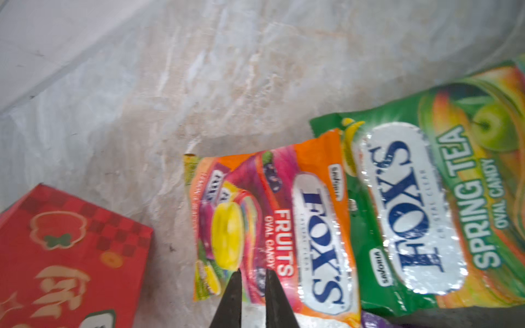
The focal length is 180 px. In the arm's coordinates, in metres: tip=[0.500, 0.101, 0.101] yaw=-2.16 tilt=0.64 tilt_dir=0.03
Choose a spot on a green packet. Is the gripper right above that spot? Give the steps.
Green packet: at (432, 151)
Going straight down, the gripper lands at: (275, 251)
Error right in the picture: about 0.093 m
Error up in the picture: about 0.063 m
Picture right, in the arm's axes = (cos(yaw), sin(yaw)) = (cos(-2.16), sin(-2.16)) = (-0.556, -0.831)
Picture up, in the arm's axes = (-sin(yaw), cos(yaw)) = (0.831, -0.556)
Move = error right * picture right + error up * picture up = 0.093 * (-0.556, -0.831) + 0.063 * (0.831, -0.556) = (0.001, -0.112) m
Goal = tip + move = (0.500, 0.101) + (0.001, -0.112) = (0.501, -0.011) m
Distance to move = sqrt(0.001^2 + (-0.112)^2) = 0.112 m
Lined up (within 0.02 m)? 0.112 >= 0.02, so no
